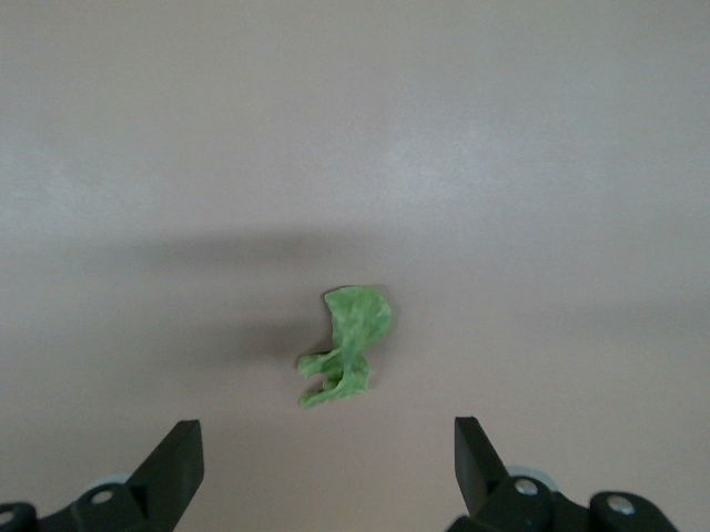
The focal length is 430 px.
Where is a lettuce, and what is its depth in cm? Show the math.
Location: (350, 345)
Edge pixels: (321, 403), (366, 287)
Size in the image = √((366 - 321)² + (403 - 287)²) = 124 px
Real size ≈ 12.2 cm
Depth = focal length × real size / size in the image = 430 × 12.2 / 124 = 42.3 cm
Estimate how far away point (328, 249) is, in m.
0.398
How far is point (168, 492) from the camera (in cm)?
12.3
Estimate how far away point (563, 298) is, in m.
0.400
